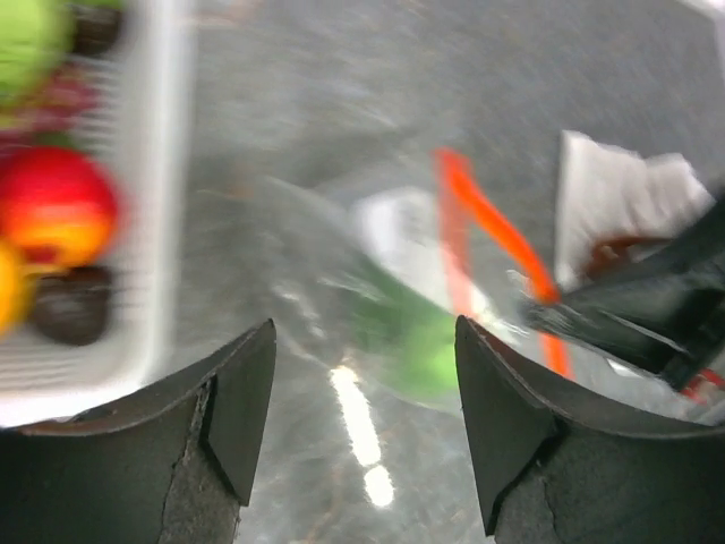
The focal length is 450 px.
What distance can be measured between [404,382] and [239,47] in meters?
0.350

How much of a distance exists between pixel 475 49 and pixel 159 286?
442mm

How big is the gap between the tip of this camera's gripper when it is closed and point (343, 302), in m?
0.274

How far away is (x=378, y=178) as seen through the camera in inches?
17.57

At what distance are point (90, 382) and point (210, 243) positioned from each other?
0.499ft

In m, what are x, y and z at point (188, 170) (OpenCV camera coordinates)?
(-0.151, -0.086, 0.369)

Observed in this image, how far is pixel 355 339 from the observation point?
42.4 cm

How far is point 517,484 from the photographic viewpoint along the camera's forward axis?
87 millimetres

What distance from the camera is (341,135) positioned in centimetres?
43.2

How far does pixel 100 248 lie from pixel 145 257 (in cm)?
5.4

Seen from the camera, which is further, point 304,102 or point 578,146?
point 578,146

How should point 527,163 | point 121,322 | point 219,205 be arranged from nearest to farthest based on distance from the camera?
point 121,322, point 219,205, point 527,163

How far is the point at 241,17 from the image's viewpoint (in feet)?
1.300

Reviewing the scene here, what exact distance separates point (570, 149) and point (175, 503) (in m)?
0.601

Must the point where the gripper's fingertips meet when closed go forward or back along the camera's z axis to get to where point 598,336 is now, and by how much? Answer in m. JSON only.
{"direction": "forward", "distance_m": 0.099}

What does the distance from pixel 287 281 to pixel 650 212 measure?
522mm

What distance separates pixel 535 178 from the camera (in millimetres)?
538

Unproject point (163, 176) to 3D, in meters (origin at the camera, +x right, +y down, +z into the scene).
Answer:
(-0.123, -0.058, 0.265)

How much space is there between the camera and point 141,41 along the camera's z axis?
0.994ft

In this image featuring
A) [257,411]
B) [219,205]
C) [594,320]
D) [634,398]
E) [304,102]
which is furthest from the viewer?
[634,398]

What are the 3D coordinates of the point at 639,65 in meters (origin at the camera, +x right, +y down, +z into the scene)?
(0.396, -0.305, 0.643)

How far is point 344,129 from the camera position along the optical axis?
17.06 inches

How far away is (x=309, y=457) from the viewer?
398 millimetres

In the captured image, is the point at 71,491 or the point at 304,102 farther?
the point at 304,102

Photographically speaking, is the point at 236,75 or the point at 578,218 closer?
the point at 236,75

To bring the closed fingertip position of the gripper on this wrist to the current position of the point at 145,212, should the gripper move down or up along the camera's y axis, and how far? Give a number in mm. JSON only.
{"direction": "up", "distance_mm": 55}

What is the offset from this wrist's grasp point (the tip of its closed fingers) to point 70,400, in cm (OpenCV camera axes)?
(-15.9, 5.0, 8.8)
